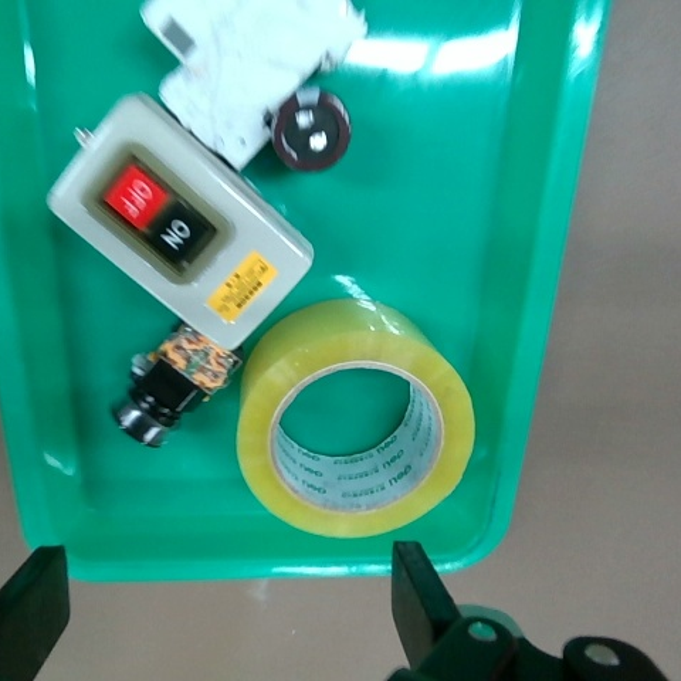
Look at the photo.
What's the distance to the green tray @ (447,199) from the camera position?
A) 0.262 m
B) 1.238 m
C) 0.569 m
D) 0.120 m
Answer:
A
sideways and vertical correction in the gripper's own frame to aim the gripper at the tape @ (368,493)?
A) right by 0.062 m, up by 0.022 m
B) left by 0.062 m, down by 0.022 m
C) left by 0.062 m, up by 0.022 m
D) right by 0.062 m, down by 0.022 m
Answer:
D
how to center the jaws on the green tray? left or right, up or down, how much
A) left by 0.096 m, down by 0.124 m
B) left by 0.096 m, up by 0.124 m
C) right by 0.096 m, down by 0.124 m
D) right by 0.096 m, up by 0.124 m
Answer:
D
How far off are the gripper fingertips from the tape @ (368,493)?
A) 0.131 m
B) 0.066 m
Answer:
A
